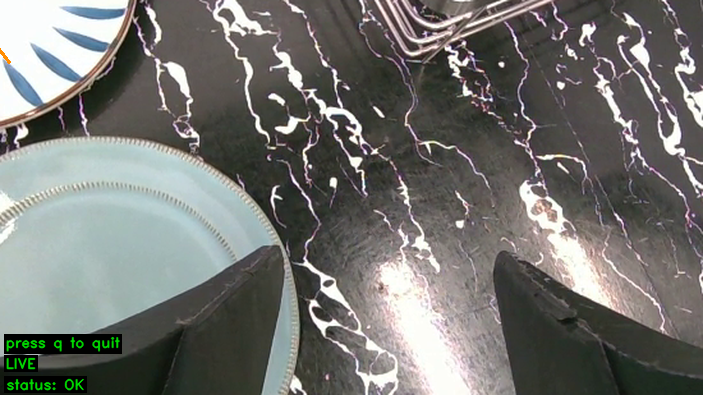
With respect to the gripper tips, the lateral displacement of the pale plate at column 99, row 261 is 18 cm left.
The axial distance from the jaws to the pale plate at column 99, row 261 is 8 cm.
